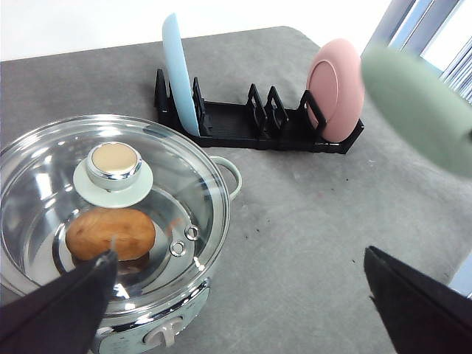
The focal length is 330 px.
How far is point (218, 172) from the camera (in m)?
0.414
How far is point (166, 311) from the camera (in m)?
0.304
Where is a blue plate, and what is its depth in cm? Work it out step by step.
Position in the image: (175, 64)
Opposite edges: (169, 78), (187, 74)
Span in pixels = sqrt((187 - 169)**2 + (78 - 74)**2) = 18 px
Real span ~ 2.7 cm
Depth = focal length * real span / span in pixels = 330 * 2.7 / 18 = 49.5 cm
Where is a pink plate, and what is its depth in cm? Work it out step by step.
Position in the image: (335, 85)
Opposite edges: (329, 42), (341, 140)
Span in pixels = sqrt((341 - 329)**2 + (140 - 42)**2) = 99 px
Real span ~ 18.9 cm
Depth = focal length * real span / span in pixels = 330 * 18.9 / 99 = 63.0 cm
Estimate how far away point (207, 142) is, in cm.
62.7
